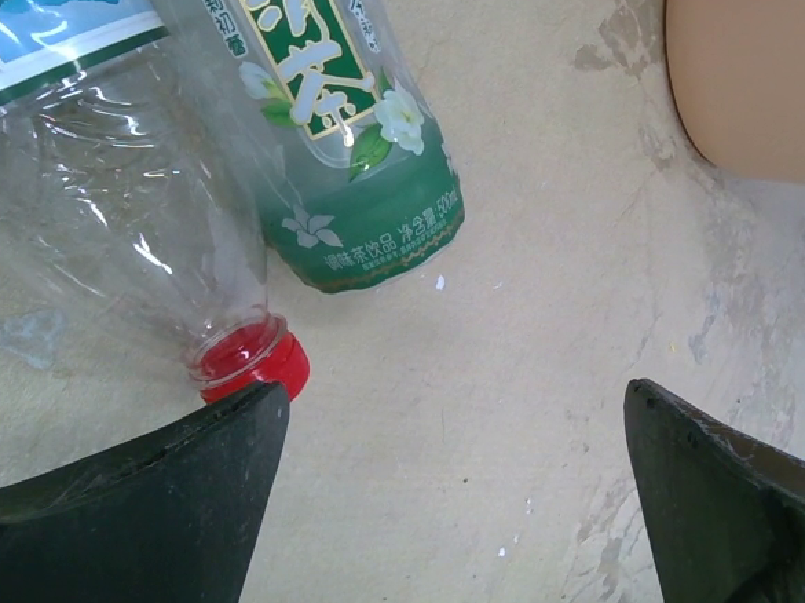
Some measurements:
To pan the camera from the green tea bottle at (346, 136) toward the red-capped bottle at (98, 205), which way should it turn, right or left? left
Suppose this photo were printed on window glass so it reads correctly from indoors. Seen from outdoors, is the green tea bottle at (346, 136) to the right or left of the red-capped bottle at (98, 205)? left
